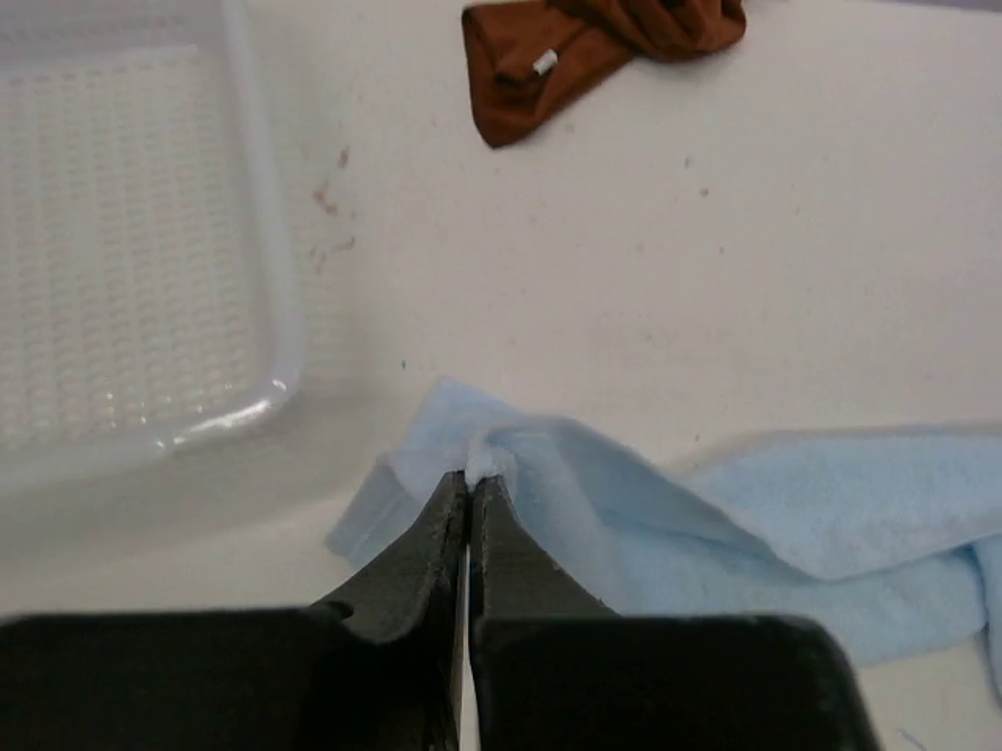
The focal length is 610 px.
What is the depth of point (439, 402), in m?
0.36
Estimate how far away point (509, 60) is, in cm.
42.3
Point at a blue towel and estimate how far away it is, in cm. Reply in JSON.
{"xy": [861, 532], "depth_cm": 35.4}
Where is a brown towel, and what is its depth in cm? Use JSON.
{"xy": [537, 53], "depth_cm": 43.1}
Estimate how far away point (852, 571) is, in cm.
34.7
